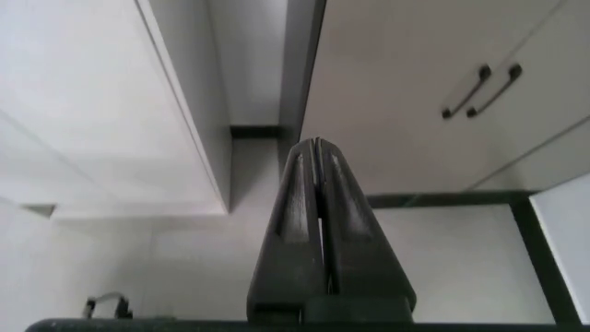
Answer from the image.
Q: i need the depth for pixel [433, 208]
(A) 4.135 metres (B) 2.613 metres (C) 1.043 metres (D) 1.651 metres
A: C
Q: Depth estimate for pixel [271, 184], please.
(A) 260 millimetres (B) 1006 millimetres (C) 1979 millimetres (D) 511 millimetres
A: B
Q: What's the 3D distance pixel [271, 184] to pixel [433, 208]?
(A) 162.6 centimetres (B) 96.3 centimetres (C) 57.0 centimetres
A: C
